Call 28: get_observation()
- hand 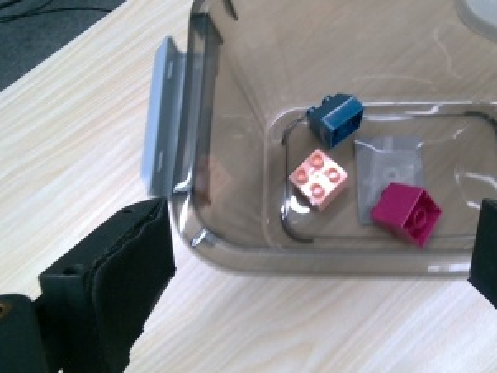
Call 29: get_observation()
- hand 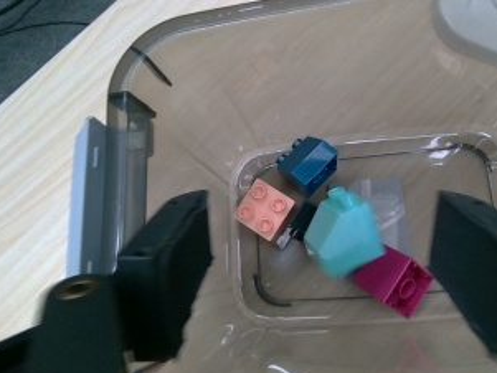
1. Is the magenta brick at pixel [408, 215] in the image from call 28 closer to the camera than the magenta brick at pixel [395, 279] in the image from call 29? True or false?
False
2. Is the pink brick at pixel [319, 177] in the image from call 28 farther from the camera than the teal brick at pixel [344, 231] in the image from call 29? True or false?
True
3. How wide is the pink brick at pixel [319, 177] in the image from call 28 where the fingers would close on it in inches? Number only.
1.3
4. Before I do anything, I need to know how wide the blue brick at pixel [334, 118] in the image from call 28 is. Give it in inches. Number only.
1.6
